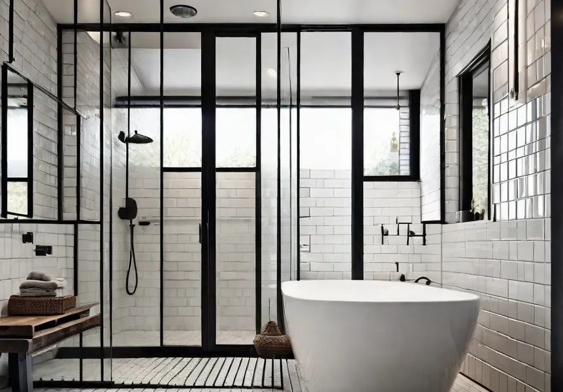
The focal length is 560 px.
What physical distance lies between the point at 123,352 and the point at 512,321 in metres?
2.32

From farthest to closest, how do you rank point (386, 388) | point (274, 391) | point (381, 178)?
point (381, 178), point (274, 391), point (386, 388)

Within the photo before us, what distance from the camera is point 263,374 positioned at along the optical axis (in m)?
3.57

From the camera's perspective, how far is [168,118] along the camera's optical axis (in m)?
3.68

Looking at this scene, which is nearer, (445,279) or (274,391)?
(274,391)

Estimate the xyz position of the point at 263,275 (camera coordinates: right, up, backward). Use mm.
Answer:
(-124, -545, -3830)

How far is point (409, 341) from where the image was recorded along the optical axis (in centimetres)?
270

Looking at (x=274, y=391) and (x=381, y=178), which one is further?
(x=381, y=178)

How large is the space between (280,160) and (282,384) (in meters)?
1.48

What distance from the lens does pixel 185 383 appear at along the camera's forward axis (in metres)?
3.47

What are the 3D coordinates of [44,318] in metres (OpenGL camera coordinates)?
(-1.32, -0.68, -3.07)

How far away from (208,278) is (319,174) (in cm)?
245

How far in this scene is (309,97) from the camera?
5.26m

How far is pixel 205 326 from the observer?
143 inches

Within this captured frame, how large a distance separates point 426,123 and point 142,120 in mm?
2740

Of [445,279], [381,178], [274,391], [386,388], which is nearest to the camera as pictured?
[386,388]

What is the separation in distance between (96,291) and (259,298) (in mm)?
1074

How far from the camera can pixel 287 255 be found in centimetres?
412

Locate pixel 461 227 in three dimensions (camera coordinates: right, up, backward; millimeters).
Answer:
(1336, -235, -4188)

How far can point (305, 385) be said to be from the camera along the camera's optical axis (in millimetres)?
3516

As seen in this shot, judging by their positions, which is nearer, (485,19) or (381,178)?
(485,19)

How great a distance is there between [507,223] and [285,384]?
168cm

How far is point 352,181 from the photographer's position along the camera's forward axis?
186 inches
